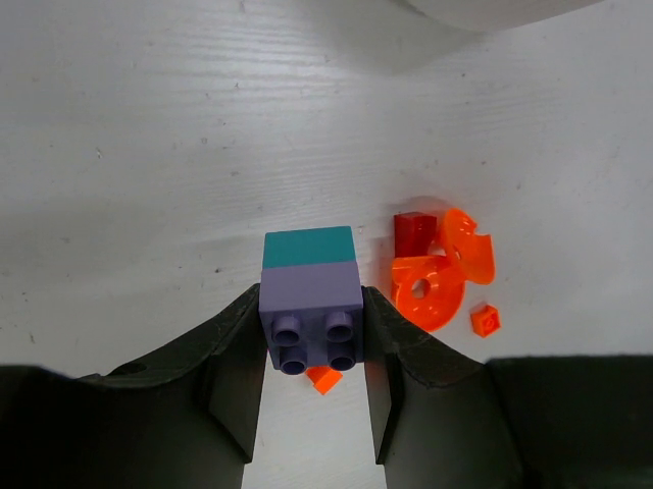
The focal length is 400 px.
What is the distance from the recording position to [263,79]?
18.7 cm

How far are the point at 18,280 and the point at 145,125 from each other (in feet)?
0.279

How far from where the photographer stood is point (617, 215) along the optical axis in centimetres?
30.5

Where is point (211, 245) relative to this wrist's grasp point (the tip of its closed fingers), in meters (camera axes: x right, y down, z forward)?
(-0.052, -0.019, 0.046)

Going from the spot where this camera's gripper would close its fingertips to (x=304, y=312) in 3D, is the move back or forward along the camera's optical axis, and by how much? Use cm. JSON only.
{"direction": "back", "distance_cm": 2.8}

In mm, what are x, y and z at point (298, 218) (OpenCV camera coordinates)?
(-16, -17, 209)

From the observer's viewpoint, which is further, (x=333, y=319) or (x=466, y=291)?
(x=466, y=291)

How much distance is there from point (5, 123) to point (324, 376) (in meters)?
0.185

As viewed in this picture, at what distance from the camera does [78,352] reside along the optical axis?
0.183 metres

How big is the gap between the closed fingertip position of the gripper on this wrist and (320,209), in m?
0.074

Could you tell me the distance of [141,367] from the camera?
7.5cm

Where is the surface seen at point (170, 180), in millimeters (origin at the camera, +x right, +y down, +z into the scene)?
(-72, -32, 182)

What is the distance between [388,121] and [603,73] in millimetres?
169

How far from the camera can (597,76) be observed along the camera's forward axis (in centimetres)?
26.5

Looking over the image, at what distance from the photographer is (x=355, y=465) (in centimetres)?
26.3

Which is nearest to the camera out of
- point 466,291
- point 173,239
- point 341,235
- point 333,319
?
point 333,319

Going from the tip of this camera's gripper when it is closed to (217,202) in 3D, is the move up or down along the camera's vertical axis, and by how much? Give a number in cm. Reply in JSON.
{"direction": "up", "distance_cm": 3.9}

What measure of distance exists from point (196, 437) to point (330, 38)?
187 millimetres

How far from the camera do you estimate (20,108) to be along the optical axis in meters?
0.155

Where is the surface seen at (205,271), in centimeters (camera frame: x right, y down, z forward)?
(-6.1, 1.1, 19.7)

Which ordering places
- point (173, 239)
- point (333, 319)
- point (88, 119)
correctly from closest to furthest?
1. point (333, 319)
2. point (88, 119)
3. point (173, 239)

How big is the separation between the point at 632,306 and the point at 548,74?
0.220 meters

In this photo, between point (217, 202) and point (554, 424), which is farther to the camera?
point (217, 202)

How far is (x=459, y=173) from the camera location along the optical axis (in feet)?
0.790

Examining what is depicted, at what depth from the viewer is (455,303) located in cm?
23.9

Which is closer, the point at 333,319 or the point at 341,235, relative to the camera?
the point at 333,319

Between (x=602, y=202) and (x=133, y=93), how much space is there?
316 mm
